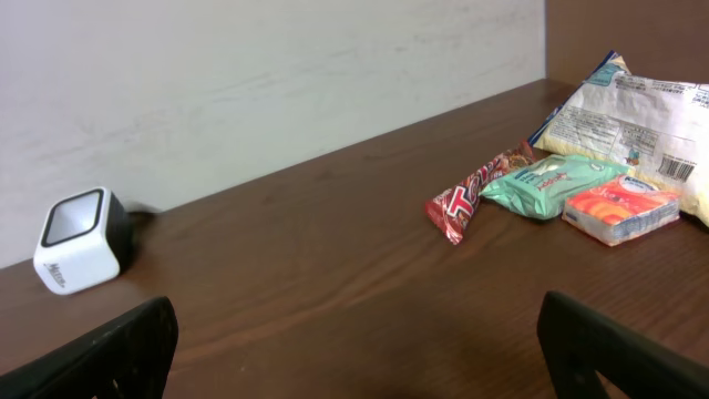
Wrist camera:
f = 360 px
object width the packet at [618, 210] (cm): 7.5
the packet at [618, 210] distance from lens (cm): 29.9
